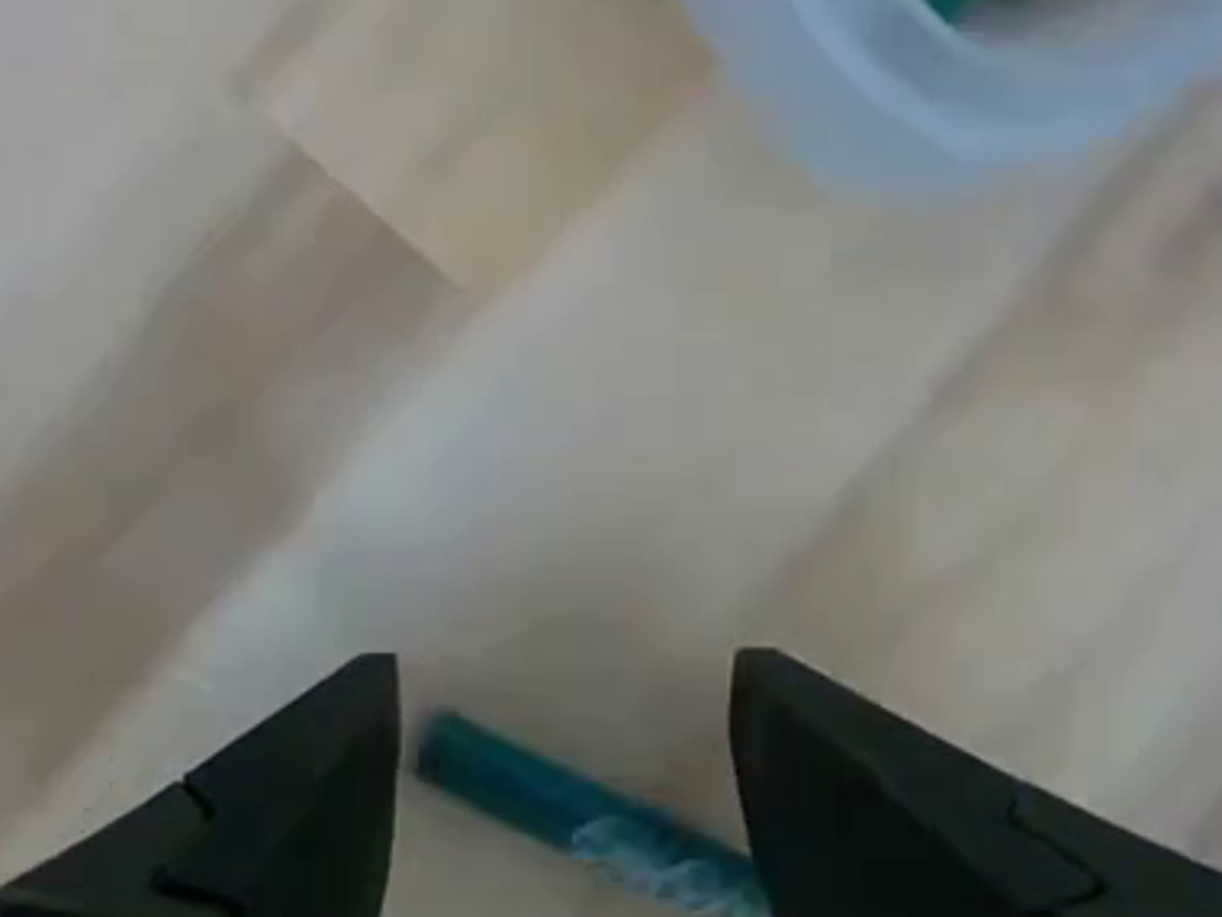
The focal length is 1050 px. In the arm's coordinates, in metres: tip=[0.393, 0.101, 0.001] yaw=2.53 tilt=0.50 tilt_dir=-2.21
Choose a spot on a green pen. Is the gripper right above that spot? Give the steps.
Green pen: pixel (593, 831)
Going straight down, the gripper lands at: (567, 704)
Error right in the picture: about 0.003 m
Error up in the picture: about -0.014 m
Picture right, in the arm's axes = (cos(yaw), sin(yaw)) = (cos(2.53), sin(2.53)) = (-0.819, 0.574)
Picture up, in the arm's axes = (-sin(yaw), cos(yaw)) = (-0.574, -0.819)
Move = error right * picture right + error up * picture up = 0.003 * (-0.819, 0.574) + (-0.014) * (-0.574, -0.819) = (0.006, 0.013) m
Goal = tip + move = (0.393, 0.101) + (0.006, 0.013) = (0.399, 0.114) m
Distance to move = sqrt(0.006^2 + 0.013^2) = 0.014 m
Lined up (within 0.02 m)? 0.014 < 0.02, so yes
